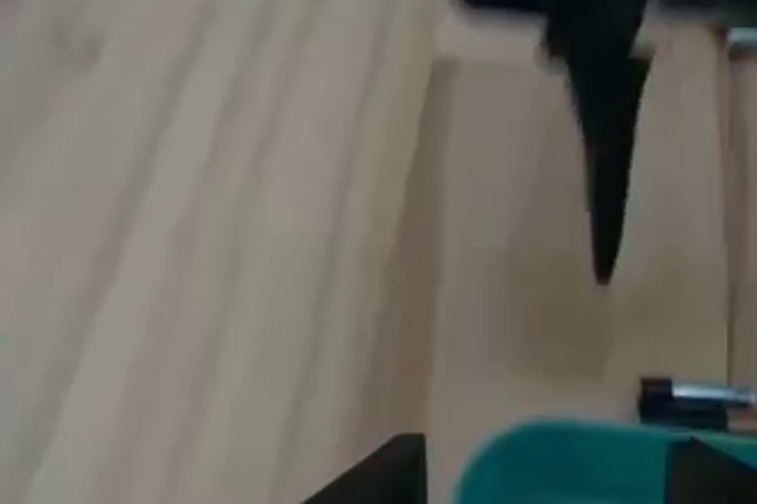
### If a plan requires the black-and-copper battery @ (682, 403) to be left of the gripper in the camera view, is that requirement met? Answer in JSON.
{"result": "no"}

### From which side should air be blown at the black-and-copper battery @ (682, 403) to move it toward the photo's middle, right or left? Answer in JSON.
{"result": "right"}

